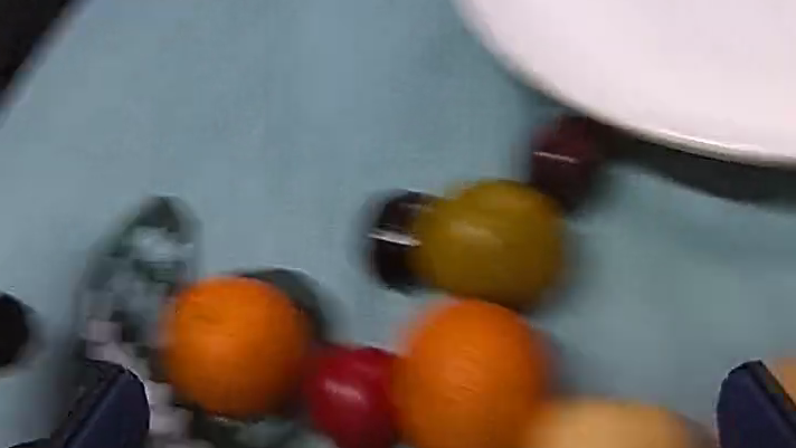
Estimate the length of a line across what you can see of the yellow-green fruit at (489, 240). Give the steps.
Actual span: about 4.2 cm
Edges: (414, 225), (563, 255)
Span in pixels = sqrt((563 - 414)^2 + (255 - 225)^2) = 152 px
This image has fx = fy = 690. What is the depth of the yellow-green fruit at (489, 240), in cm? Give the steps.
Distance = focal length * actual span / span in pixels = 690 * 4.2 / 152 = 19.1 cm
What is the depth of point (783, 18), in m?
0.20
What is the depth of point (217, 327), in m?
0.20
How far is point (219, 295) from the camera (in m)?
0.20
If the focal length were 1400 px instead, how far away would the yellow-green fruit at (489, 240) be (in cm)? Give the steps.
Distance = focal length * actual span / span in pixels = 1400 * 4.2 / 152 = 38.7 cm
